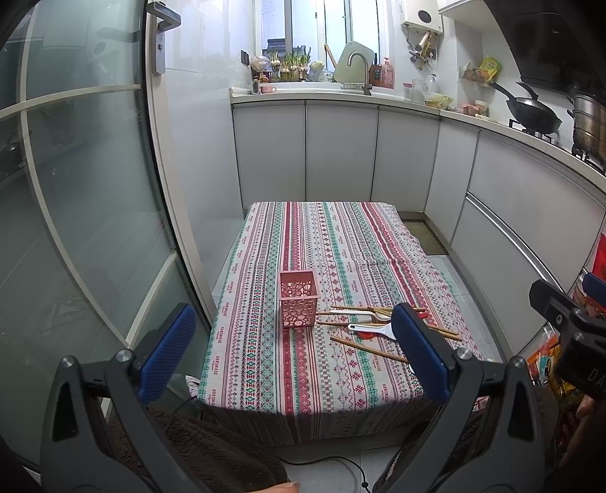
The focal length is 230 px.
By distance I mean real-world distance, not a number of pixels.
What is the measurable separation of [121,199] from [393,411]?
61.1 centimetres

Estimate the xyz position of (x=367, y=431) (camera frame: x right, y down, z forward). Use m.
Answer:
(0.165, 0.420, 0.366)

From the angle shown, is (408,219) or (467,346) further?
(408,219)

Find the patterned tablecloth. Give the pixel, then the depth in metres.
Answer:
(303, 243), 0.725 metres

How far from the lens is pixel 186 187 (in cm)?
71.7

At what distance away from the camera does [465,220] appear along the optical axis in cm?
97.1

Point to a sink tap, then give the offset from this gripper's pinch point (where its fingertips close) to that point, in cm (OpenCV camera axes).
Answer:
[366, 76], offset (52.1, -119.6, 116.5)

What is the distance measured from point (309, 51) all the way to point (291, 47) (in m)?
0.141

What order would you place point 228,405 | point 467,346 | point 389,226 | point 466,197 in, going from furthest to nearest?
point 466,197 → point 389,226 → point 467,346 → point 228,405

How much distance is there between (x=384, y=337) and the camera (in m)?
0.435

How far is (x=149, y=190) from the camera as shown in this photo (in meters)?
0.371

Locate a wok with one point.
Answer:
(534, 112)

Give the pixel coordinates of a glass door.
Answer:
(76, 190)

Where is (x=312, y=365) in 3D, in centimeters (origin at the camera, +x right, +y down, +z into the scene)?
(3.6, 23.1, 38.6)

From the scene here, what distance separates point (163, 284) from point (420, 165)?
4.776ft

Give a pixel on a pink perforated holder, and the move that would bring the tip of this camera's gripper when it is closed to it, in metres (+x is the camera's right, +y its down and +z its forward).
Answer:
[298, 299], offset (0.011, 0.070, 0.281)

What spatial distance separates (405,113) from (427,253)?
810mm

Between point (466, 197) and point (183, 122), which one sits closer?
point (183, 122)

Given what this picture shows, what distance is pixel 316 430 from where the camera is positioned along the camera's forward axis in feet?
1.126

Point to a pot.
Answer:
(589,125)

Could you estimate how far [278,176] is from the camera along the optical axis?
1.308m

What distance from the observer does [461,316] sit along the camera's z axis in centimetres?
45.4

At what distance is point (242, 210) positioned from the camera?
1408 millimetres
